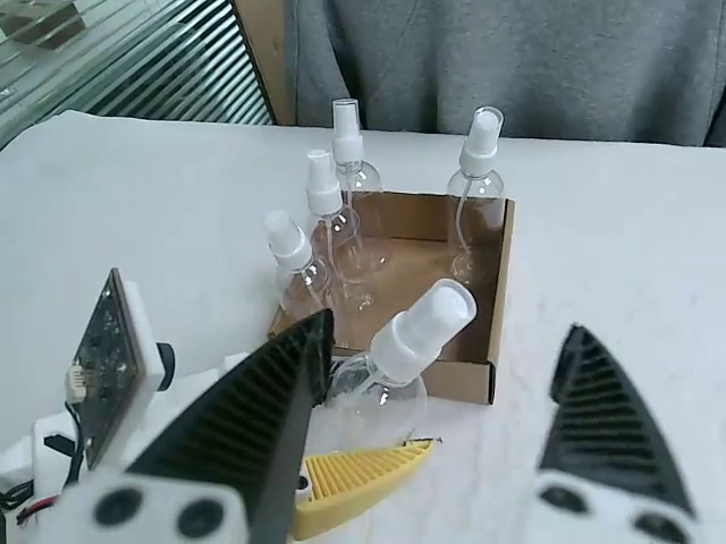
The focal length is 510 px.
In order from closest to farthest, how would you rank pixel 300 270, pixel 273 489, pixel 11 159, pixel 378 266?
pixel 273 489
pixel 300 270
pixel 378 266
pixel 11 159

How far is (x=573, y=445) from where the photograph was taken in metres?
0.085

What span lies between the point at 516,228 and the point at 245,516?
425 mm

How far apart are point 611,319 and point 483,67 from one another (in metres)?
0.292

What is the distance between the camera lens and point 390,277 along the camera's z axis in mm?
448

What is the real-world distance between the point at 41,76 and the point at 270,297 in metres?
0.666

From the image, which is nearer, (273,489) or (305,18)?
(273,489)

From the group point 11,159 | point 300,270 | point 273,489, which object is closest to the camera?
point 273,489

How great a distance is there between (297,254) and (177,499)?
246 millimetres

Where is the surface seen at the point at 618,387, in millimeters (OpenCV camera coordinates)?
(46, 22, 98)

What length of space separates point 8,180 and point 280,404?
729 millimetres

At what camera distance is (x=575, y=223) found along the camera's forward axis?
0.460 meters

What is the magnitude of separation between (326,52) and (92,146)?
347 millimetres

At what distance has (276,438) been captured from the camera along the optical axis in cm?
9.5

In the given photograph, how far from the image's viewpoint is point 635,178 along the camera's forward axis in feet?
1.601

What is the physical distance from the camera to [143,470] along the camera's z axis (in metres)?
0.080

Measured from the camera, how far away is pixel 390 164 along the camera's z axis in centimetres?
56.0

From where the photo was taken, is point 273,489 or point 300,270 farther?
point 300,270

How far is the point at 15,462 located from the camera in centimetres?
37.0

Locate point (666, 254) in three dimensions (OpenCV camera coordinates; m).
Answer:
(0.237, -0.015, 0.421)

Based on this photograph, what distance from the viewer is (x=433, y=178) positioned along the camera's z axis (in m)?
0.533

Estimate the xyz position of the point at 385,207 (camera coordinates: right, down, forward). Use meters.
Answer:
(0.007, -0.058, 0.457)

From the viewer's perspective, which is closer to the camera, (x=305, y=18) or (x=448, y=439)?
(x=448, y=439)
